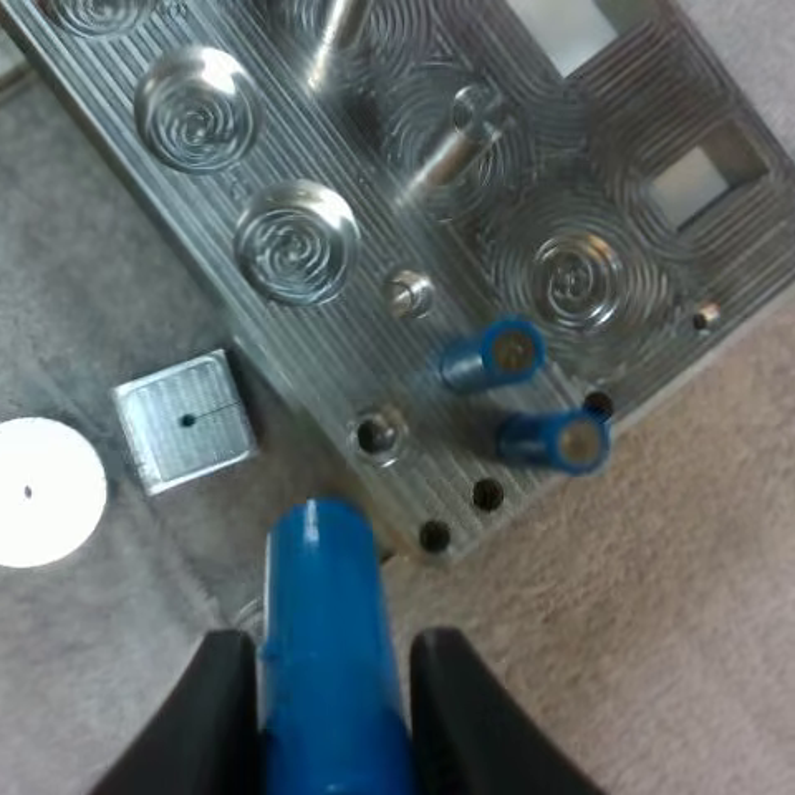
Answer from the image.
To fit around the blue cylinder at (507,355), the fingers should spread 18 mm.
